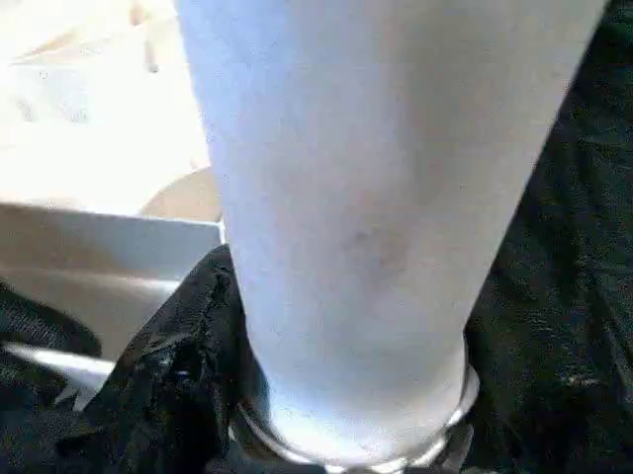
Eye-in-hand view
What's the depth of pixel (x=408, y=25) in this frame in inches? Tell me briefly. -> Approximately 1.4 inches.
